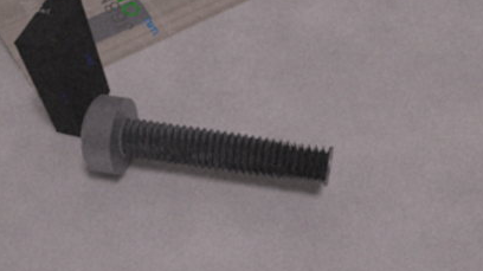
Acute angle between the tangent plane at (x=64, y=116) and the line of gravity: 0 deg
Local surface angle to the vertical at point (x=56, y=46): 1 deg
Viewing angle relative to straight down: 39 deg
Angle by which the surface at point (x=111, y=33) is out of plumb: 73 deg
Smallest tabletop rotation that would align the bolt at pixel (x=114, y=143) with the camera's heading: 76 deg
